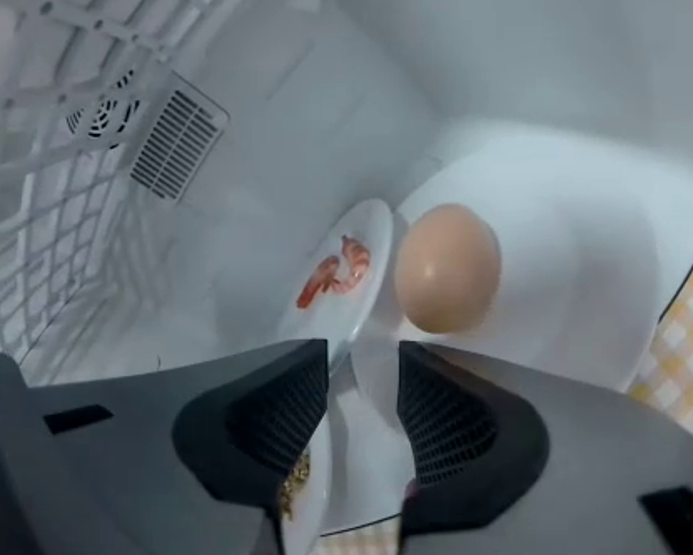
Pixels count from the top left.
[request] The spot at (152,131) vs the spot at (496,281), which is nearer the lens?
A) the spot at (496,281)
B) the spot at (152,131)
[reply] A
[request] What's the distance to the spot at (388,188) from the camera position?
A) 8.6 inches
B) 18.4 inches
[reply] A
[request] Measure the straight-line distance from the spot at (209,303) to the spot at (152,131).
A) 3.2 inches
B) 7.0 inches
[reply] B
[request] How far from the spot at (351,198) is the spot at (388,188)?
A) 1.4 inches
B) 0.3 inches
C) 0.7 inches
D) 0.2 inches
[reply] A
